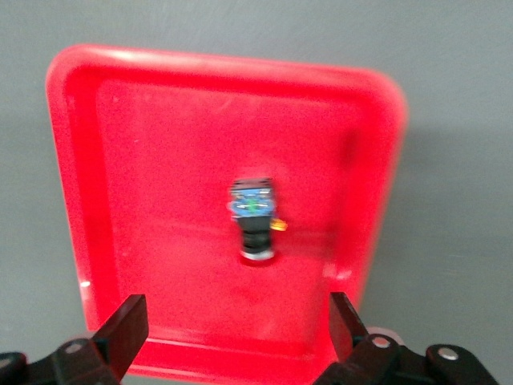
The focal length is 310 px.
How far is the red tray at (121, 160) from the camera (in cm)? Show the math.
Real span ≈ 27.2 cm
Edges: (66, 207), (376, 234)
Span in the image = √((376 − 66)² + (234 − 207)²) = 311 px
Depth = focal length × real span / span in the image = 310 × 27.2 / 311 = 27.1 cm
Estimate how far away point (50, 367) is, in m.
0.100
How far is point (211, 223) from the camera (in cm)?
29.5
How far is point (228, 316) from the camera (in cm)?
33.6
